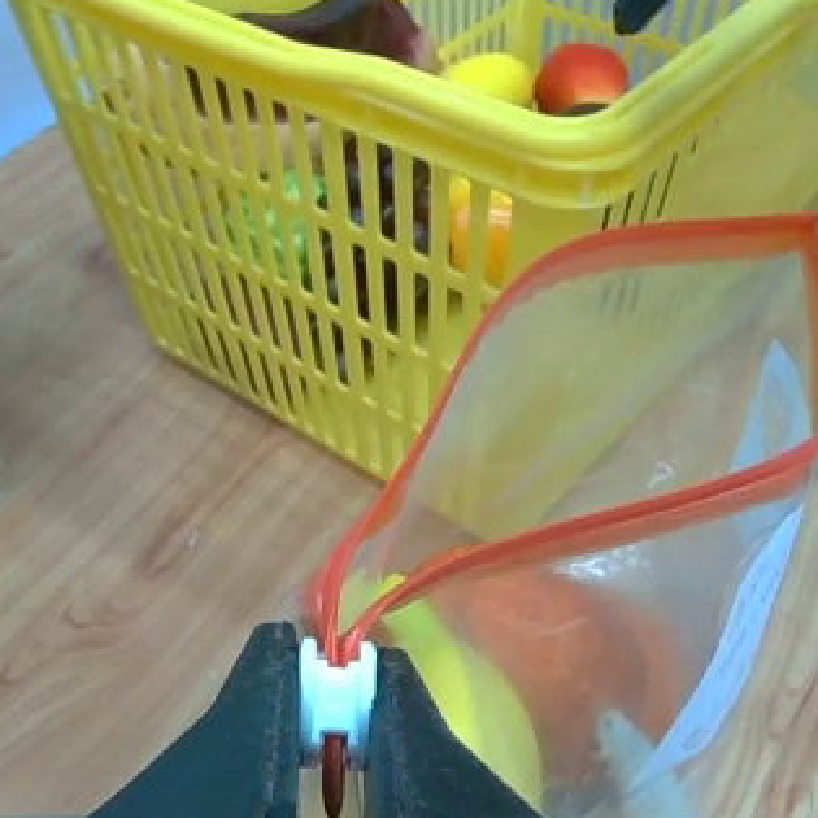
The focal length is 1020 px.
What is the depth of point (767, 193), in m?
0.485
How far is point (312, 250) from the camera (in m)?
0.410
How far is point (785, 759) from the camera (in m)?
0.418
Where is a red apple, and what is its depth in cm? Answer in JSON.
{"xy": [580, 79], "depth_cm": 66.8}
